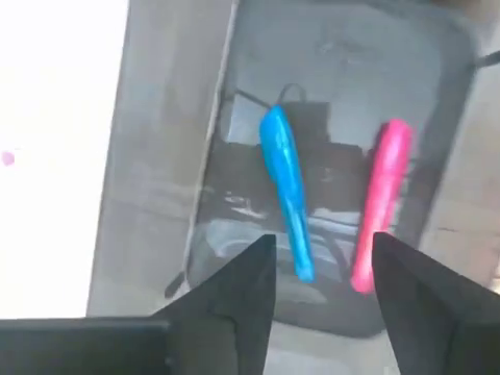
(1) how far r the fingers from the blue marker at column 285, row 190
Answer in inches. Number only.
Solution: 2.3
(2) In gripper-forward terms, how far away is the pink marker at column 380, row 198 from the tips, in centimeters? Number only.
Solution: 6.1
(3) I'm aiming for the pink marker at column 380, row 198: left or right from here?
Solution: right
